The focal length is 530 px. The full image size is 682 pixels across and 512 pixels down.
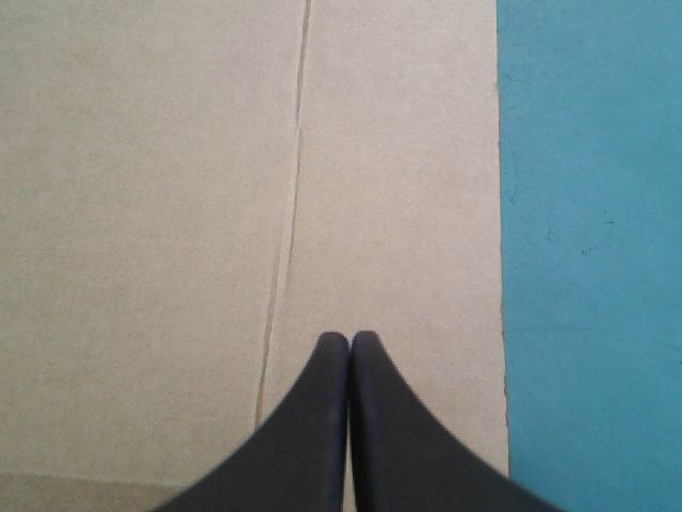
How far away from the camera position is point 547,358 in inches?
8.84

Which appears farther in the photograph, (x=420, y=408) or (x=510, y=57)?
(x=510, y=57)

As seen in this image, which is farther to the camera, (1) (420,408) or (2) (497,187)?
(2) (497,187)

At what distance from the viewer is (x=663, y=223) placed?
0.24 metres

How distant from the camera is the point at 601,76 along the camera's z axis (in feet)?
0.88

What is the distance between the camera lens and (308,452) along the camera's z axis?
73 millimetres

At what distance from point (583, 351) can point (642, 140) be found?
0.352ft

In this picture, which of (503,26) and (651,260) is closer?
(651,260)

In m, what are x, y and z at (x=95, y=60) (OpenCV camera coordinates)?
(-0.136, -0.095, 0.296)

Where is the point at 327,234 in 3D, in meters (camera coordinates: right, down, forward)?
(-0.006, 0.001, 0.251)

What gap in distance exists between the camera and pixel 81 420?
23.0 cm

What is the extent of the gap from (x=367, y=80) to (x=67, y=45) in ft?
0.56

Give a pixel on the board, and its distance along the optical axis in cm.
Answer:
(160, 212), 26.1 cm

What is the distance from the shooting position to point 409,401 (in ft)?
0.29

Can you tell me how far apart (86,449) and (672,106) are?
31.2 cm

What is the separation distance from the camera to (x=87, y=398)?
0.23 m

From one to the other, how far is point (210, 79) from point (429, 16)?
0.12 meters

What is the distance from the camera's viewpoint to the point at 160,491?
21.8cm
